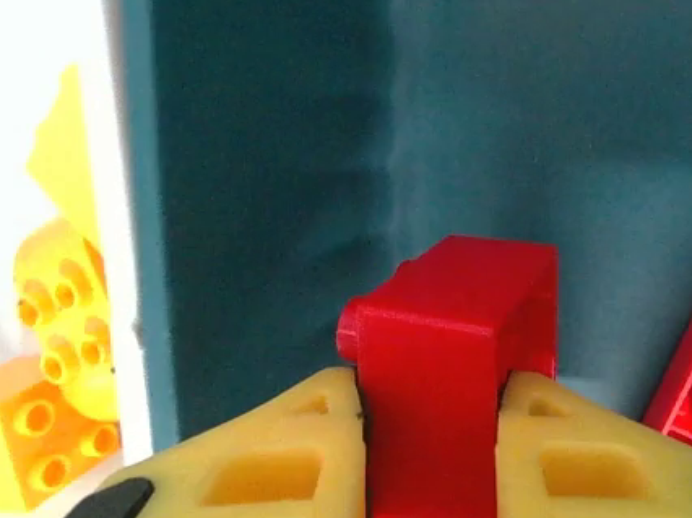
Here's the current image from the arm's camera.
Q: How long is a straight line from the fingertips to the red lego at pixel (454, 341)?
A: ~2.3cm
